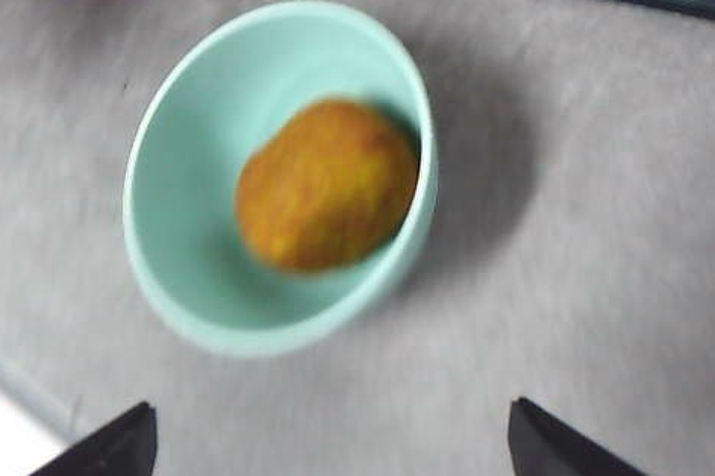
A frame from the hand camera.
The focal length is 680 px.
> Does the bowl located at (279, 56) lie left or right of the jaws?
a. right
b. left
b. left
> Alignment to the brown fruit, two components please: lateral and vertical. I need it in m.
0.002 m to the left, 0.009 m up
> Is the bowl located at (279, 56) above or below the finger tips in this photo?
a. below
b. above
b. above
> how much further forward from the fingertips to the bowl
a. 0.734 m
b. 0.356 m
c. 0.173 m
c. 0.173 m
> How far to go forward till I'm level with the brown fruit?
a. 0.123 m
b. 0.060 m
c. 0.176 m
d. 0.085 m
a. 0.123 m
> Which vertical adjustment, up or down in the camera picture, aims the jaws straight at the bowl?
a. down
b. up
b. up
